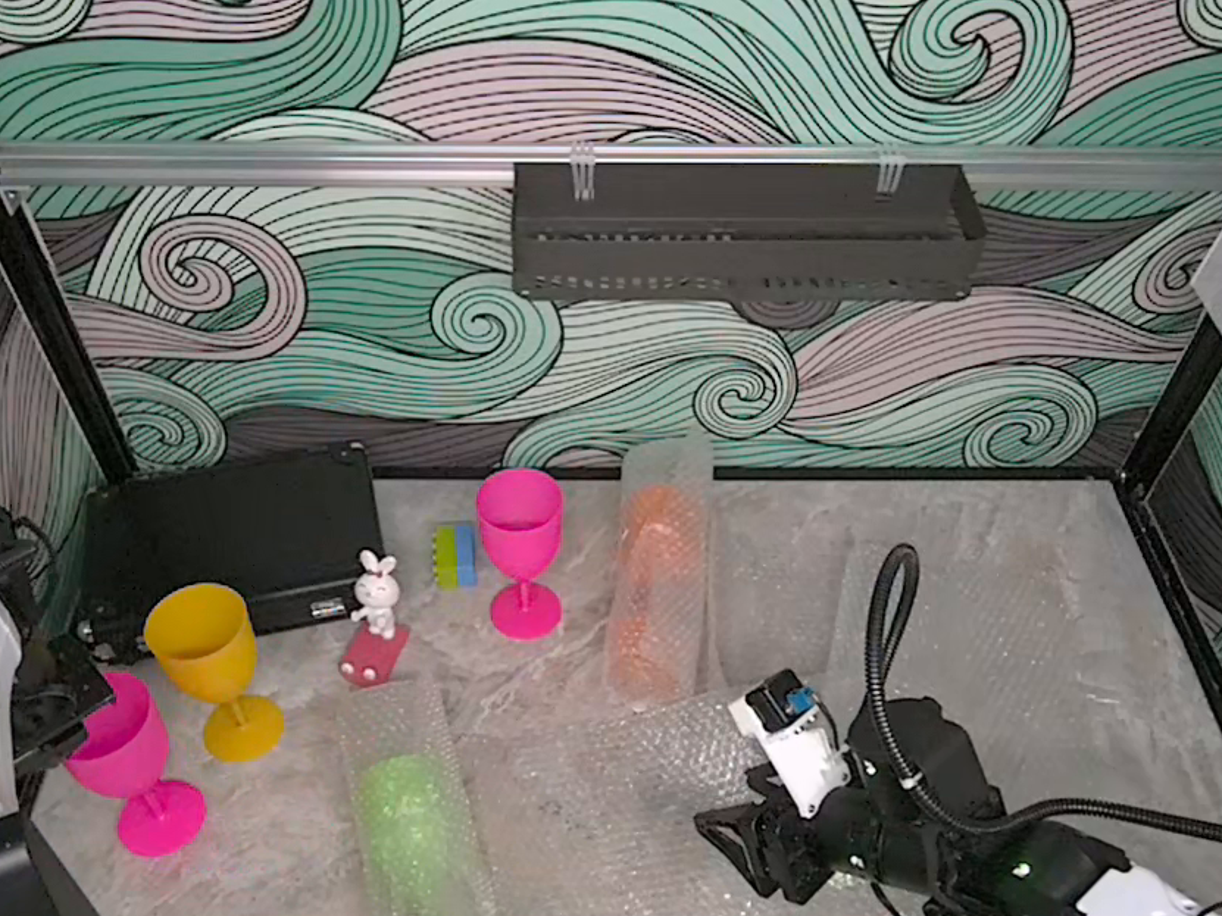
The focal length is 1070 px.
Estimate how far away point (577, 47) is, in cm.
90.5
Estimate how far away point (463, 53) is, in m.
0.920
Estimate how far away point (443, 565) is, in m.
1.120
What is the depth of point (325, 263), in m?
1.058
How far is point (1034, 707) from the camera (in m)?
1.021
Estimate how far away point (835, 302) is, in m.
1.114
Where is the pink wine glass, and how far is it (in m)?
(522, 524), 0.970 m
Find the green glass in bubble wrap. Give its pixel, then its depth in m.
(437, 902), 0.821 m
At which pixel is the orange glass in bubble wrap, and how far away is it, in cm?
(659, 610), 100.1 cm
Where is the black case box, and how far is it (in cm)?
(300, 537), 118.4 cm
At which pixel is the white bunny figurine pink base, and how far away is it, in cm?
(372, 653), 106.9 cm
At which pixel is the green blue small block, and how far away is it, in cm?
(452, 552), 114.0 cm
